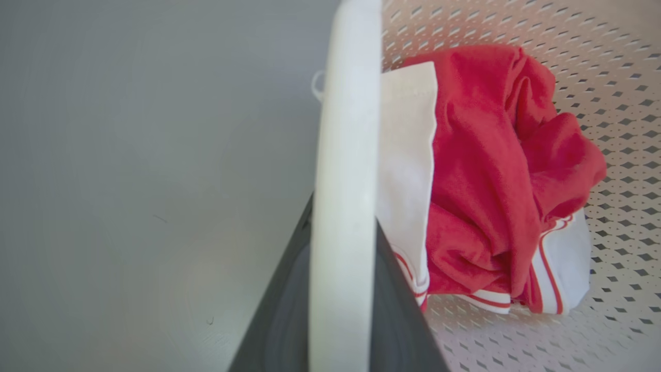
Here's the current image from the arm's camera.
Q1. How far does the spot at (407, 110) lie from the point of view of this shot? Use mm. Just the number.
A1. 118

